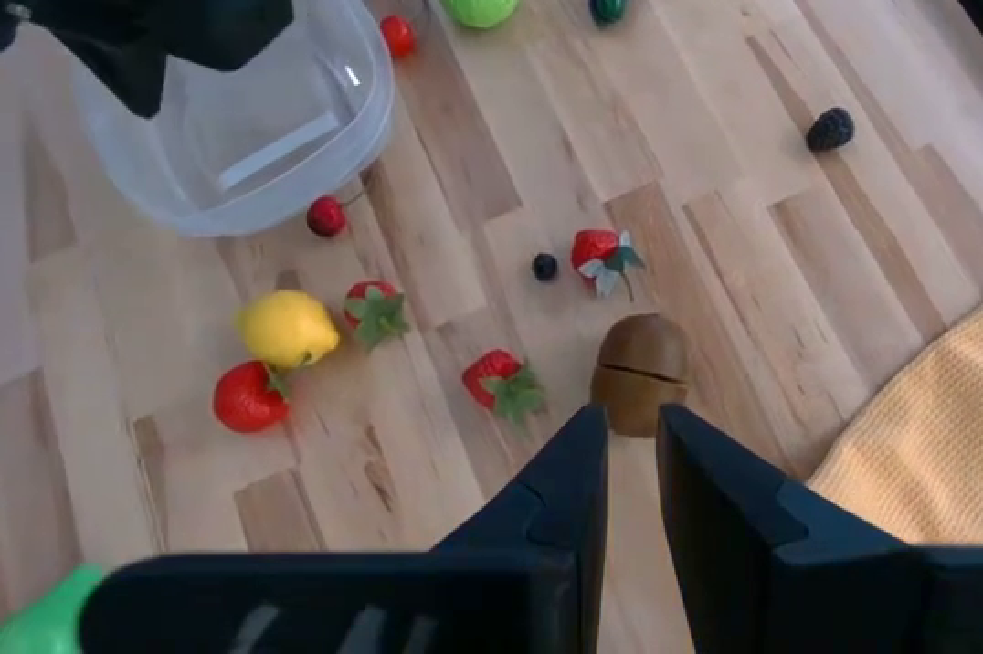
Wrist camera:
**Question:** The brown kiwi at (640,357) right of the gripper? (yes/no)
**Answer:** yes

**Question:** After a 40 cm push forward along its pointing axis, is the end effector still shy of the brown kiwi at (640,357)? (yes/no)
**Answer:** no

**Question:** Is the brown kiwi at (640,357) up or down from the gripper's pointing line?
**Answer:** down

